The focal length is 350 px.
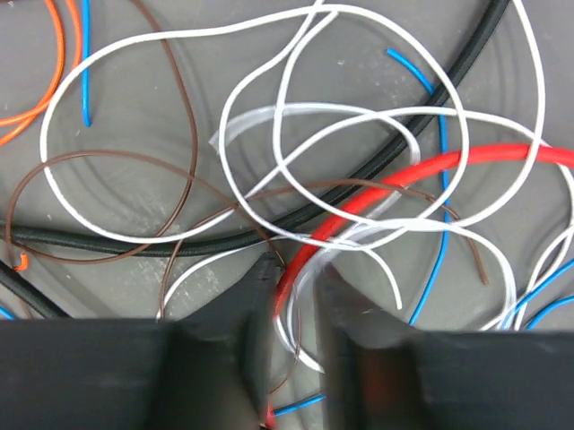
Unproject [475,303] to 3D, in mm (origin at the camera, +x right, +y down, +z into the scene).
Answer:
(81, 39, 153)

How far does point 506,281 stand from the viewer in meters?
0.149

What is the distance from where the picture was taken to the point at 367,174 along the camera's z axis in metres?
0.134

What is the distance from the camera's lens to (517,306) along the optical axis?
152 mm

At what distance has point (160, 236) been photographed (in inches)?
5.74

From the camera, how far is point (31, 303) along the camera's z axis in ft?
0.461

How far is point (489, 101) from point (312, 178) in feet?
0.238

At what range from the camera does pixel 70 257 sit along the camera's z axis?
150mm

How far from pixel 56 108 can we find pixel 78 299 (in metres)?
0.082

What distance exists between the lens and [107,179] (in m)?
0.140

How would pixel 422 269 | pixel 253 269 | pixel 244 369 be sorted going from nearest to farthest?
pixel 244 369 → pixel 253 269 → pixel 422 269

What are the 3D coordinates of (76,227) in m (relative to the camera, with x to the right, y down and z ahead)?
(-0.090, 0.005, 0.146)

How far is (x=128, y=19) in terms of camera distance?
0.125 m

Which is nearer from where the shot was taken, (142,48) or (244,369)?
(244,369)

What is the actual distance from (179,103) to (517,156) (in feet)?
0.417

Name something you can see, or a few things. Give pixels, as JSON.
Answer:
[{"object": "red cable", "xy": [430, 166]}]

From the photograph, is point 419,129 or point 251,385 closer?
point 251,385
